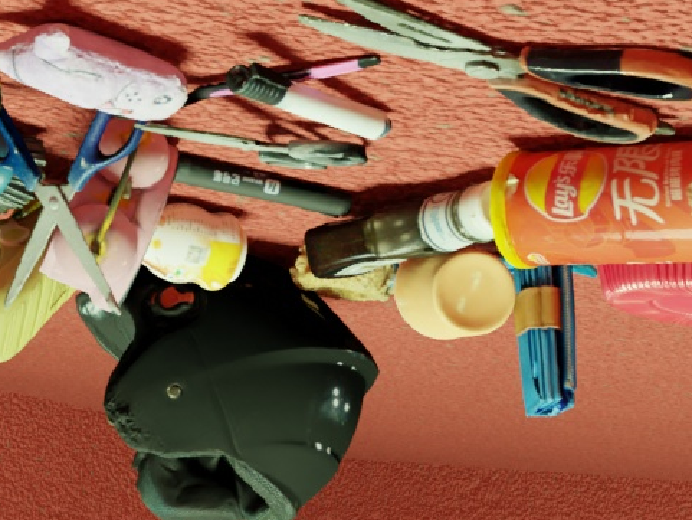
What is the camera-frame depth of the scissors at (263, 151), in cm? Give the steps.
Edges: (142, 130), (366, 152)
Physical span parallel to the image plane ≈ 13.5 cm
Span in pixels = sqrt((366 - 142)^2 + (152 - 130)^2) = 225 px
Focal length ≈ 1320 px
Distance from the camera = focal length * physical span / span in pixels = 1320 * 13.5 / 225 = 79.2 cm
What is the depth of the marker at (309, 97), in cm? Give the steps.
Edges: (226, 73), (391, 129)
Physical span parallel to the image plane ≈ 9.4 cm
Span in pixels = sqrt((391 - 226)^2 + (129 - 73)^2) = 174 px
Distance from the camera = focal length * physical span / span in pixels = 1320 * 9.4 / 174 = 71.3 cm
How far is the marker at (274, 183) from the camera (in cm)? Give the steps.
Edges: (176, 167), (353, 204)
Physical span parallel to the image plane ≈ 12.6 cm
Span in pixels = sqrt((353 - 176)^2 + (204 - 167)^2) = 181 px
Distance from the camera = focal length * physical span / span in pixels = 1320 * 12.6 / 181 = 91.9 cm
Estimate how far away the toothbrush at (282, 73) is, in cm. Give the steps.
Edges: (189, 94), (380, 58)
Physical span parallel to the image plane ≈ 10.9 cm
Span in pixels = sqrt((380 - 189)^2 + (94 - 58)^2) = 194 px
Distance from the camera = focal length * physical span / span in pixels = 1320 * 10.9 / 194 = 74.2 cm
